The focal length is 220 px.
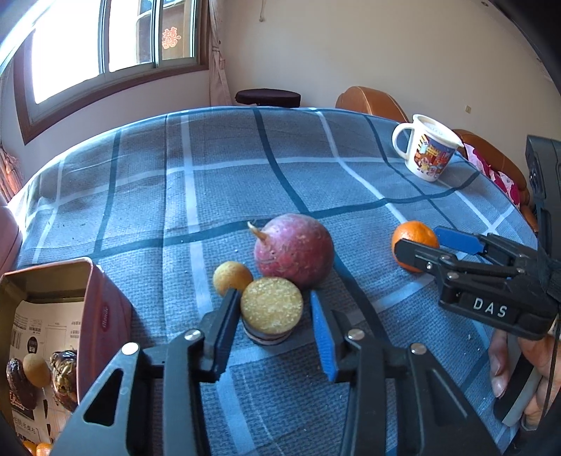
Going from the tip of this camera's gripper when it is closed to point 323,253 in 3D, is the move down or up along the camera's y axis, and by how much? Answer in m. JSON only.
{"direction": "up", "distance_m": 0.027}

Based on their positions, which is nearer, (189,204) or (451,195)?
(189,204)

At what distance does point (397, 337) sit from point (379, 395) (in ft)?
0.323

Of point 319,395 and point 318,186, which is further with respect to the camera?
point 318,186

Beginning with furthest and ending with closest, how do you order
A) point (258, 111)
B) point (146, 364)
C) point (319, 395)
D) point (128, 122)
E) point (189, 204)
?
point (128, 122) → point (258, 111) → point (189, 204) → point (319, 395) → point (146, 364)

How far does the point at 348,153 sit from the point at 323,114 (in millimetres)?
76

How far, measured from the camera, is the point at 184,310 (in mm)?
127

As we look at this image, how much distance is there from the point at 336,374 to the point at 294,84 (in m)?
2.453

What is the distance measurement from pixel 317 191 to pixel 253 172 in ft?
0.257

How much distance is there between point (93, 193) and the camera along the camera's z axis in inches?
7.59

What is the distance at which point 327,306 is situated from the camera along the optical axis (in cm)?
9.8

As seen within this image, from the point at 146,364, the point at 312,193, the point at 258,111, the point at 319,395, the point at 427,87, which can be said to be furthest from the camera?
the point at 427,87

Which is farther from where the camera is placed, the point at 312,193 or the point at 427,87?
the point at 427,87

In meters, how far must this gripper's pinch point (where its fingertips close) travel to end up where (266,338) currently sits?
0.030

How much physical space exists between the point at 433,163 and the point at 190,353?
1.305 ft

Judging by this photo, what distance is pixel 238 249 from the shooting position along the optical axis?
166 millimetres

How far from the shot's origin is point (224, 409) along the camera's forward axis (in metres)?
0.088

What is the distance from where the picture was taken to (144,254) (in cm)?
15.5

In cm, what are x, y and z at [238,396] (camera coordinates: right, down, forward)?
(-2.0, 8.6, 9.4)

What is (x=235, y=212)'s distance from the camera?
192mm

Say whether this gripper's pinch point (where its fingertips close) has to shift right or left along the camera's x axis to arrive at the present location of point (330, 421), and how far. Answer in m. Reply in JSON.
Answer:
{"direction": "right", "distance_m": 0.032}

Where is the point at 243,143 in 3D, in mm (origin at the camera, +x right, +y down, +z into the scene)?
(-40, -126, 259)

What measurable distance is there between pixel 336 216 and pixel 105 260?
222 mm

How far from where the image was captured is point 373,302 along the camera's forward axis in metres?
0.141

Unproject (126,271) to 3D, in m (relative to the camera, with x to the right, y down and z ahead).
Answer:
(-0.119, 0.025, 0.142)

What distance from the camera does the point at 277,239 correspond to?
11.9 centimetres

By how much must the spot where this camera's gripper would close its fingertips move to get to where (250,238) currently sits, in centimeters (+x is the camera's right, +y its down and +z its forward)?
(-1.9, -3.6, 4.3)
